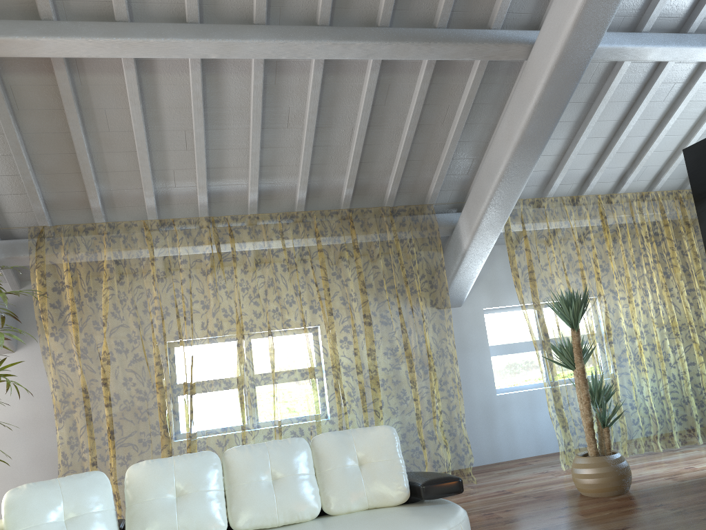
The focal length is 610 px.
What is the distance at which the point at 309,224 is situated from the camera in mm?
11220

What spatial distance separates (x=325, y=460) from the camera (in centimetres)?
330

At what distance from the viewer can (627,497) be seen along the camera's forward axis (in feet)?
14.3

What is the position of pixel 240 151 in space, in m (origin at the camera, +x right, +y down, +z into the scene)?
(-0.91, -0.92, 4.94)

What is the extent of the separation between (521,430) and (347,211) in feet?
19.5

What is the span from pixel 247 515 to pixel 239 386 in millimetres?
12133

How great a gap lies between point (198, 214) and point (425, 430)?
253 inches

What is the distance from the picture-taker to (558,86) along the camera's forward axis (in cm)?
433

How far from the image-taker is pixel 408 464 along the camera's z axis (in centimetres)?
1054

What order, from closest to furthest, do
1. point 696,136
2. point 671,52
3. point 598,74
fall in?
1. point 671,52
2. point 598,74
3. point 696,136

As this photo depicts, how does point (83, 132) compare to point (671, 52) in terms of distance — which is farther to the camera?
point (671, 52)

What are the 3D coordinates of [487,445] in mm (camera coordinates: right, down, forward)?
(1394, 1875, 6357)

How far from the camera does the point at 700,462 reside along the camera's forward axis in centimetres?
516

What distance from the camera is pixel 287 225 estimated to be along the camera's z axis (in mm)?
11278

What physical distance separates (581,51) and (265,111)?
7.52 ft

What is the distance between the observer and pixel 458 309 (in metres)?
6.58

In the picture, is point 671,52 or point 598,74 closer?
point 671,52

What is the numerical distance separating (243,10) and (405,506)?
10.4 feet

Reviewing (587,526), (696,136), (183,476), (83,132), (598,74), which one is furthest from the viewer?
(696,136)

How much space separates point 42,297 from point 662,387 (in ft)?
48.1

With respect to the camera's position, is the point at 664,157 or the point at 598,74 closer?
the point at 598,74

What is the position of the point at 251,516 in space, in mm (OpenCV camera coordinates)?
(-507, 1253, 3048)

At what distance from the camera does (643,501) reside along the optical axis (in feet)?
13.8
